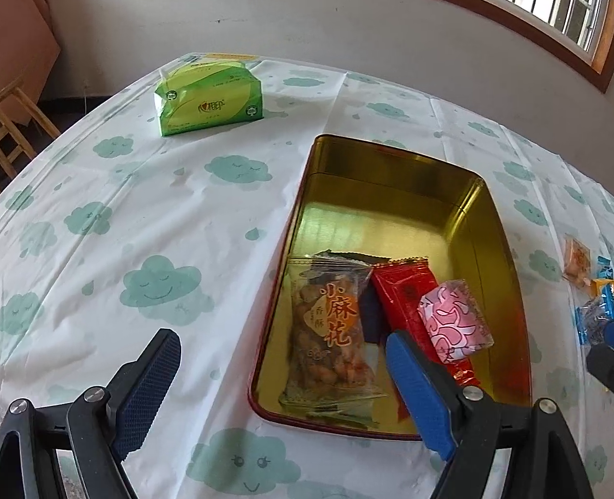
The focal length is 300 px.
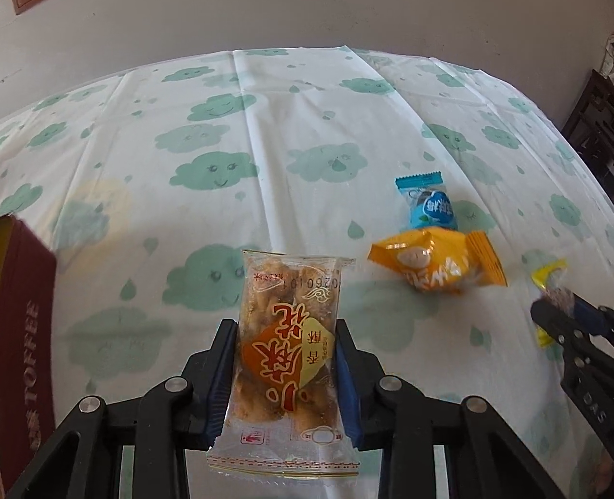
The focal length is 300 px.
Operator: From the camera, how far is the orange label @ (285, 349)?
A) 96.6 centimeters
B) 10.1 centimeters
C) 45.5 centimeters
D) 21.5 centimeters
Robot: B
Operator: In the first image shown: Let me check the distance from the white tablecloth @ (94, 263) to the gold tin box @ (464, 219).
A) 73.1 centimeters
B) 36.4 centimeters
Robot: B
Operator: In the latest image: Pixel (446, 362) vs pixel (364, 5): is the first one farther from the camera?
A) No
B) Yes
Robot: A
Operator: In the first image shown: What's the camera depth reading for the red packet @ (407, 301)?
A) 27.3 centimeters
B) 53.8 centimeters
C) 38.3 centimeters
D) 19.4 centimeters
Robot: D
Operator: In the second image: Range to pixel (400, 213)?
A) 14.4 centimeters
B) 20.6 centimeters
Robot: B
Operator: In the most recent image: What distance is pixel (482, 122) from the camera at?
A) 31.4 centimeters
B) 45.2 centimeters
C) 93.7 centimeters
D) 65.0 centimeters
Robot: A
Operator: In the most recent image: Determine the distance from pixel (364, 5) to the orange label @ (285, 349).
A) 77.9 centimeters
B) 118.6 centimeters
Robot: B
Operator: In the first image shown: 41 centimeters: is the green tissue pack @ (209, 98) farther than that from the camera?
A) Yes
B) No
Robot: B
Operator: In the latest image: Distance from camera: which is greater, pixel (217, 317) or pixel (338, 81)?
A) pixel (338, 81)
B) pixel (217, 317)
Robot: A
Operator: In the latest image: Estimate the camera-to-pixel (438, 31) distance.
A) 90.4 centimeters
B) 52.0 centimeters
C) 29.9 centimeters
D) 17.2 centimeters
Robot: A
